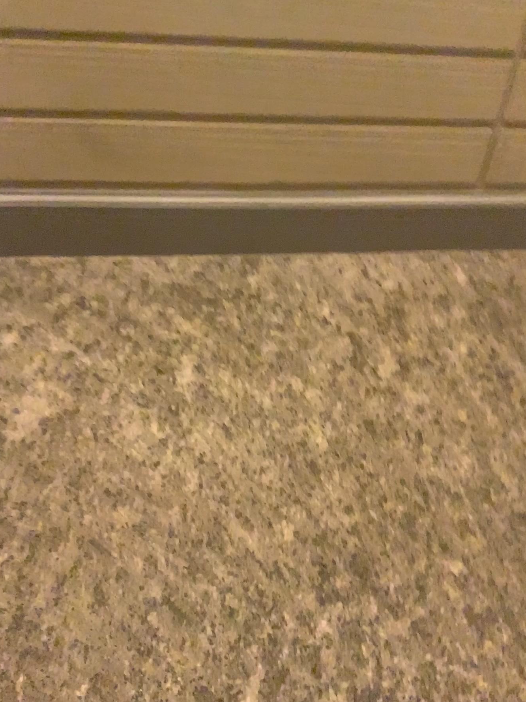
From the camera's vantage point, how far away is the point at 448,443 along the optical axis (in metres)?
2.20

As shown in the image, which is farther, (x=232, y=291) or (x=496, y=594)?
(x=232, y=291)

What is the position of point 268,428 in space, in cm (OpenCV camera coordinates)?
(2, 27, 218)

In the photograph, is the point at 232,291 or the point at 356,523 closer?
the point at 356,523

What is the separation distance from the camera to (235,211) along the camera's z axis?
2979 millimetres

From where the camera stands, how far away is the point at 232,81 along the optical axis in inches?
104

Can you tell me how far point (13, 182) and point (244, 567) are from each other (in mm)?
1976

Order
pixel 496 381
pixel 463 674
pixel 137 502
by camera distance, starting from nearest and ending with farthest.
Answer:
pixel 463 674, pixel 137 502, pixel 496 381

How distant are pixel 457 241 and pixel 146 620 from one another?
2428 mm

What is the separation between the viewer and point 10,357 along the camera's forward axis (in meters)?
2.37

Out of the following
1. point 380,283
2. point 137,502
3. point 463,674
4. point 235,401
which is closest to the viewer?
point 463,674

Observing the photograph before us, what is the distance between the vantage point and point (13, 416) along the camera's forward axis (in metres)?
2.12

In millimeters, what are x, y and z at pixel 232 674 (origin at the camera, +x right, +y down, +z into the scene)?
(-72, 765, 1496)

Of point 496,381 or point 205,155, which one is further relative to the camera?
point 205,155

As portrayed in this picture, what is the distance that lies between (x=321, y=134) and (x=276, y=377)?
1179 mm

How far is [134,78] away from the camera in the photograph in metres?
2.57

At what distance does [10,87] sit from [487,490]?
2.35 meters

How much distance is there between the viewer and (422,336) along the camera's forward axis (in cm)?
272

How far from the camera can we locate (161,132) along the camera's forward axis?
8.93 feet

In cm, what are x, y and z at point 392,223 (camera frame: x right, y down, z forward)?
(64, -63, 313)

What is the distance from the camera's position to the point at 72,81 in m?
2.54

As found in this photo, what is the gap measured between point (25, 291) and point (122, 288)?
419 millimetres

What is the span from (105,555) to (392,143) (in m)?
2.18
